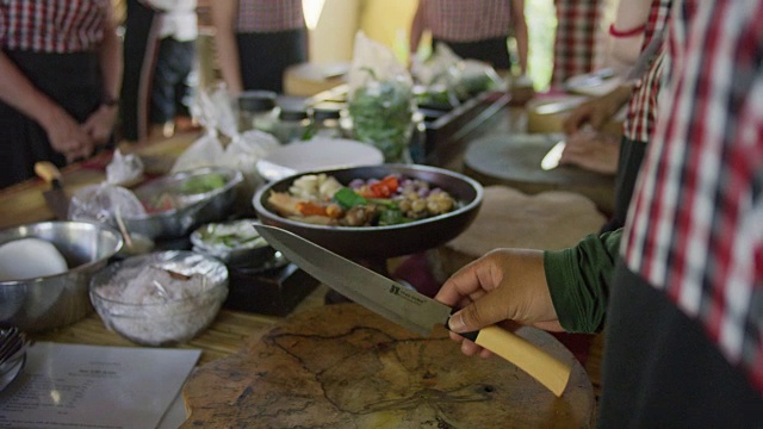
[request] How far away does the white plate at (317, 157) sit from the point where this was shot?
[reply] Roughly 141.8 cm.
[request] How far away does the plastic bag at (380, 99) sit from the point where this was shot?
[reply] Roughly 146.5 cm.
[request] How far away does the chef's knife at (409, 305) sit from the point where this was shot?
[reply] Roughly 94.4 cm.
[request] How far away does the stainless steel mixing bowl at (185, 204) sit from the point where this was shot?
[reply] Roughly 127.6 cm.
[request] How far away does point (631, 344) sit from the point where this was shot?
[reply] Roughly 74.0 cm.
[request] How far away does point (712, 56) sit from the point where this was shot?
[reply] Roughly 66.1 cm.
